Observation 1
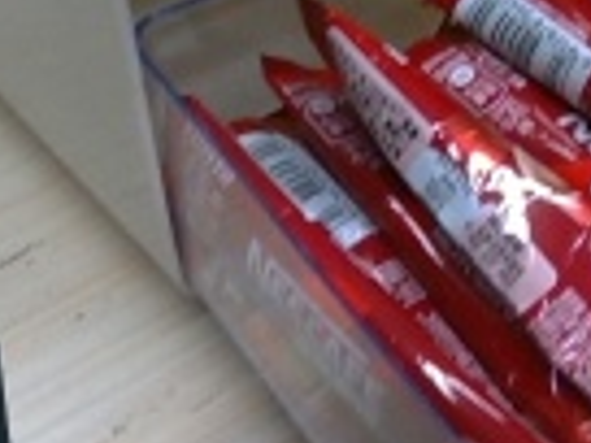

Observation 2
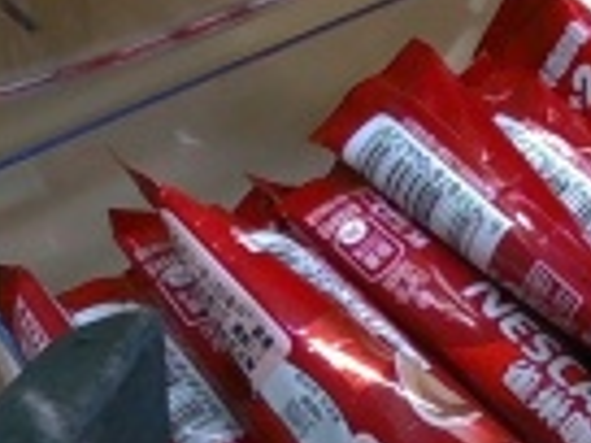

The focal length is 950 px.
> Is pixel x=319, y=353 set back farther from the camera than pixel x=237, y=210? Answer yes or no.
no
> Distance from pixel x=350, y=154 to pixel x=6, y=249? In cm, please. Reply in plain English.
About 5.7 centimeters.
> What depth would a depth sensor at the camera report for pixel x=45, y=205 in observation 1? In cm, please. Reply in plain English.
The depth is 25.7 centimeters.
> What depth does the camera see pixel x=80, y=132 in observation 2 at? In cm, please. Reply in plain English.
I'd say 14.4 centimeters.
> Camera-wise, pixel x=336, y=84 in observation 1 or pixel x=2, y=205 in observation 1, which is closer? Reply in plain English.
The nearer one is pixel x=336, y=84 in observation 1.
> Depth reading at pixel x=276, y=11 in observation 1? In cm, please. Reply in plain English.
Looks like 18.6 centimeters.
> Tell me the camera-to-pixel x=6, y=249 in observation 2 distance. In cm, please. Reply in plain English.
About 14.9 centimeters.
